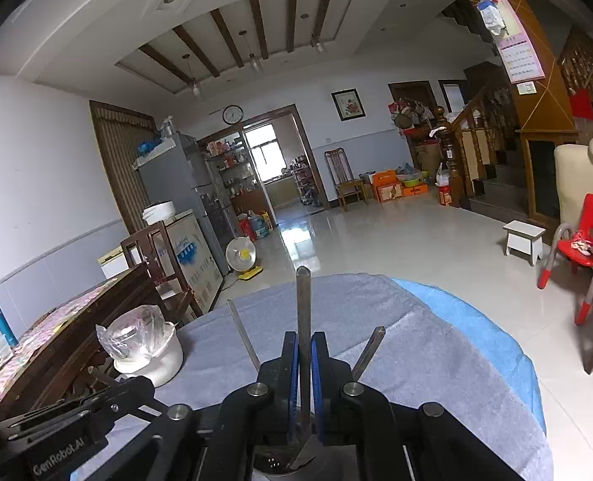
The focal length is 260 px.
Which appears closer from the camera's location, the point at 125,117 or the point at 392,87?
the point at 125,117

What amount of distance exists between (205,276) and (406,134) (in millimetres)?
4017

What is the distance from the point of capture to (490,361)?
23.6 cm

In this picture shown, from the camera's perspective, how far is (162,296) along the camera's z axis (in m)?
1.44

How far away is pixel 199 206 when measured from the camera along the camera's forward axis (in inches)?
105.29

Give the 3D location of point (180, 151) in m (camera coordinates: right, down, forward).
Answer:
(-1.253, -0.993, 2.506)

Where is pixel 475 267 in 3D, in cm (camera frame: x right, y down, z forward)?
(118.0, 14.5, 141.3)

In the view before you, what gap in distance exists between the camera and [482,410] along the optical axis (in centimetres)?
18.5

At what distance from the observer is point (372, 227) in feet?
9.40

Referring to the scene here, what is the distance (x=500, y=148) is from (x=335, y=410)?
3413 millimetres

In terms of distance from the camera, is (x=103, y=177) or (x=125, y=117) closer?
(x=103, y=177)

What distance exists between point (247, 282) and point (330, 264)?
86.2 cm

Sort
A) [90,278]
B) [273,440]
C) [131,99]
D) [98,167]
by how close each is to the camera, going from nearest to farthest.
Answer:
[273,440] < [90,278] < [98,167] < [131,99]

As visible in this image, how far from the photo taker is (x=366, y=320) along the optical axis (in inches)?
17.65

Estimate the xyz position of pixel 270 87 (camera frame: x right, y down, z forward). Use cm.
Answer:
(-43.7, -261.5, 381.9)

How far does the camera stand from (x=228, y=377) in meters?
0.42

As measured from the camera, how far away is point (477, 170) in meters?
2.31

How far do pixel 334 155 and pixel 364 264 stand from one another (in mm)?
2672

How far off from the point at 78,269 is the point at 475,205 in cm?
356.7

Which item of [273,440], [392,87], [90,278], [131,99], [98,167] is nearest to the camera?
[273,440]

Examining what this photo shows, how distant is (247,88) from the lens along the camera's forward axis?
3.80 m

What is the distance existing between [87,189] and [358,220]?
3.06 metres
